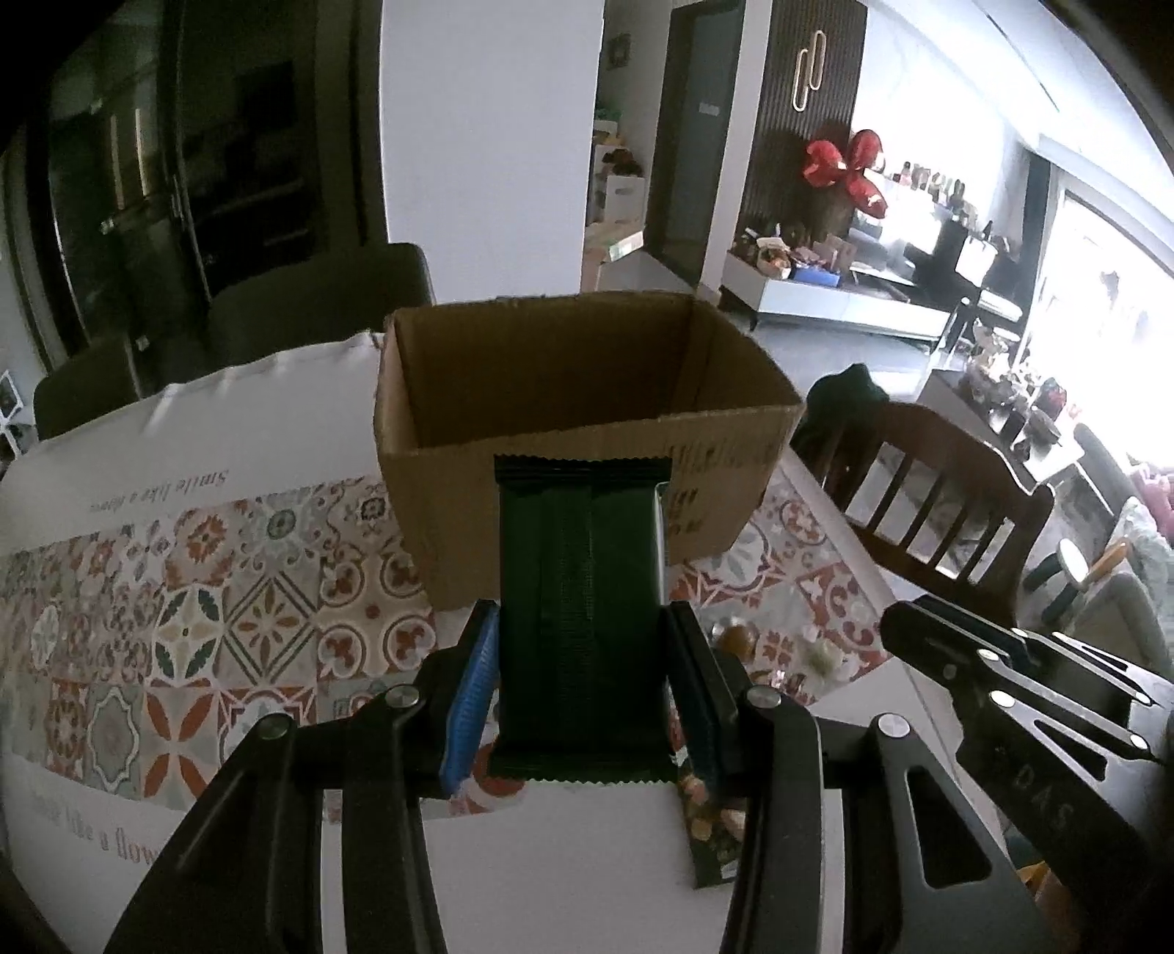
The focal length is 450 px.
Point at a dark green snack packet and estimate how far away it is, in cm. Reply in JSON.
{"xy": [580, 710], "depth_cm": 10.8}
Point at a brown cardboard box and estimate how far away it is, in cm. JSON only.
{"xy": [605, 376], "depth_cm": 35.6}
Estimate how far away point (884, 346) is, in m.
2.525
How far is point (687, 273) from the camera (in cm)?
277.7
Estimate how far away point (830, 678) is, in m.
0.276
